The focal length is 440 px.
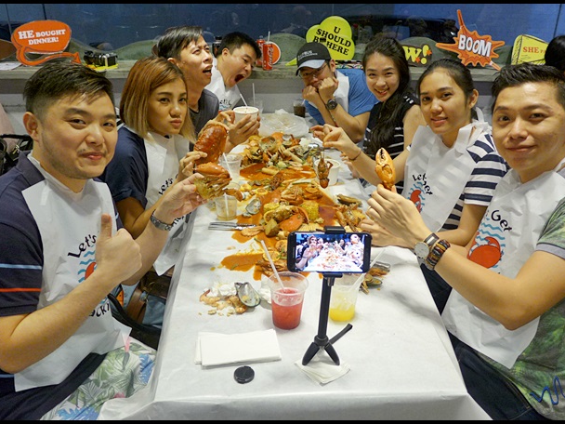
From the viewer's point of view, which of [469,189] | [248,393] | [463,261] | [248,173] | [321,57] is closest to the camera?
[248,393]

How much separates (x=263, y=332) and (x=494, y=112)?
137cm

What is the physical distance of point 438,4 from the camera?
542cm

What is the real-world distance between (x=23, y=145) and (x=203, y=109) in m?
1.65

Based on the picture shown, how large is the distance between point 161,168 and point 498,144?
1.88 m

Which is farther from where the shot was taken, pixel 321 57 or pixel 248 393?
pixel 321 57

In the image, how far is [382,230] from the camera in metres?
2.22

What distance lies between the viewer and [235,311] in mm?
1822

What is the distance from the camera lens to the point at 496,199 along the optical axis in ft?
6.76

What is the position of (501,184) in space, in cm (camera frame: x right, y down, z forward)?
(105, -13, 207)

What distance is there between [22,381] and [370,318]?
1.34 meters

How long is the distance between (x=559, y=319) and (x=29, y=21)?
247 inches

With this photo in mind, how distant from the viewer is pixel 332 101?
4.17 metres

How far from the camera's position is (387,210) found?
6.27 feet

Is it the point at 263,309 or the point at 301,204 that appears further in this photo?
the point at 301,204

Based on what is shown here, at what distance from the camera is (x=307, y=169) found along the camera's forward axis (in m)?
3.47

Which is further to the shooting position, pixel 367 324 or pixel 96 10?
pixel 96 10

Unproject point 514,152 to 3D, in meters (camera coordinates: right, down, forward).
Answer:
(0.98, -0.25, 1.83)

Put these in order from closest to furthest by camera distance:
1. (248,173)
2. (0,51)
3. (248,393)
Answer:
(248,393) → (248,173) → (0,51)

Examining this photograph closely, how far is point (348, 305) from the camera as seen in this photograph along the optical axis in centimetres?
176

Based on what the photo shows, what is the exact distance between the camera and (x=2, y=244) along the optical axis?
1.46 meters

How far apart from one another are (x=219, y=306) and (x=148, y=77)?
1.47 meters

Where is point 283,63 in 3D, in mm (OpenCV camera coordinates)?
(20, -1962, 5778)
